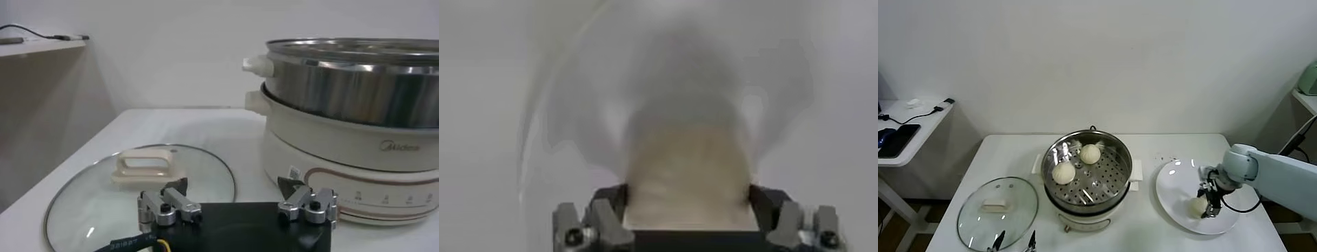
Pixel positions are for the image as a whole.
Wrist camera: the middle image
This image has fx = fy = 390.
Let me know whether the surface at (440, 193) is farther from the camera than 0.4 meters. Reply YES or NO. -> NO
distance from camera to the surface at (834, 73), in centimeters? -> 25.1 centimeters
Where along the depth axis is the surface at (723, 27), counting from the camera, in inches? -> 9.5 inches
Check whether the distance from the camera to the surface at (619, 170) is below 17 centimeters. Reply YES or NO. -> NO
